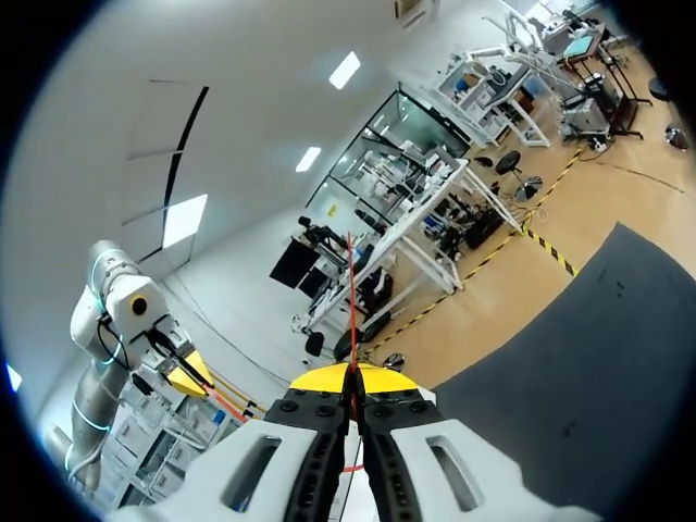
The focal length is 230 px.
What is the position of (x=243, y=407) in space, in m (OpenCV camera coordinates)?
(-0.988, 1.258, 1.590)

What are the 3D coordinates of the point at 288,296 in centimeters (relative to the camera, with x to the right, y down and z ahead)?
(-105.0, 48.5, 358.3)

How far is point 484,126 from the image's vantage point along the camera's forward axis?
2948mm

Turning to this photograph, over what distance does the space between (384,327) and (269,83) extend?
3.133 meters

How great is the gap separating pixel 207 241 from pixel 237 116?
1974 millimetres

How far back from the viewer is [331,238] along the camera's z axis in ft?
11.302

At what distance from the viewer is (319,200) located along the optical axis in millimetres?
5145

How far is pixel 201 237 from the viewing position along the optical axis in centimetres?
277.7

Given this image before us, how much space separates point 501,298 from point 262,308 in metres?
2.947

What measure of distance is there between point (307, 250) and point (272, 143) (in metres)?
1.789

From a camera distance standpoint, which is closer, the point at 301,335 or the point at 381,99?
the point at 301,335

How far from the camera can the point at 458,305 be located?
1734mm

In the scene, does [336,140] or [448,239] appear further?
[336,140]

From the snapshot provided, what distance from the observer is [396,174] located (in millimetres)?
2695

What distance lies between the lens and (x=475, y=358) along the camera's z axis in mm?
1197

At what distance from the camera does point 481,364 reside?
0.326 m

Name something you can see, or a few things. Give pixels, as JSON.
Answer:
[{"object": "red tape", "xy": [352, 294]}]
